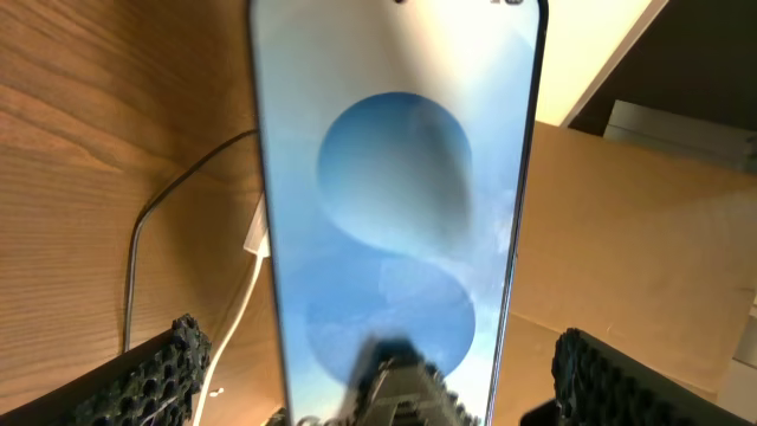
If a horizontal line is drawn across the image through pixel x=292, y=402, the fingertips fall above it.
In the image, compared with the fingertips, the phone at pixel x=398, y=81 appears higher.
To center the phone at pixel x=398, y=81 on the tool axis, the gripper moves 0.005m right and 0.059m up.
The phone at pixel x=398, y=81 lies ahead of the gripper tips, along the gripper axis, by 0.035m.
